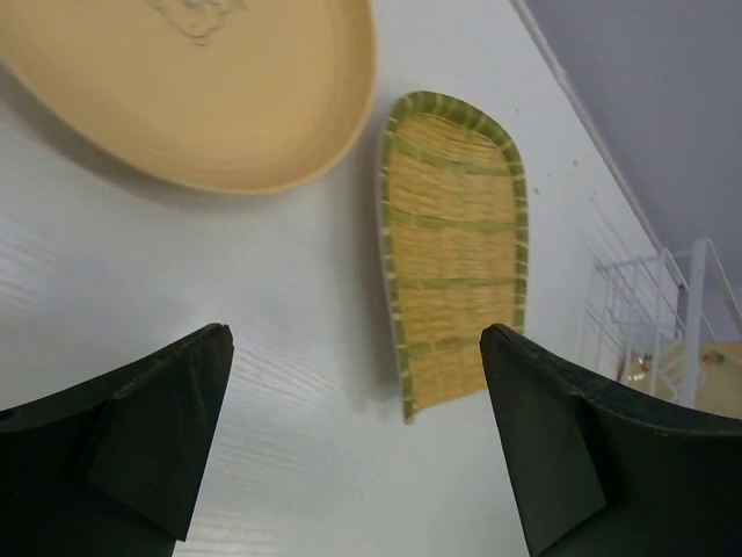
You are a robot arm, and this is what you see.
the beige plate located at (217, 95) offset from gripper (L/R) (inches):
left 2.8
fingers to the beige plate located at (217, 95) forward along the gripper's pointing direction (inches):
5.3
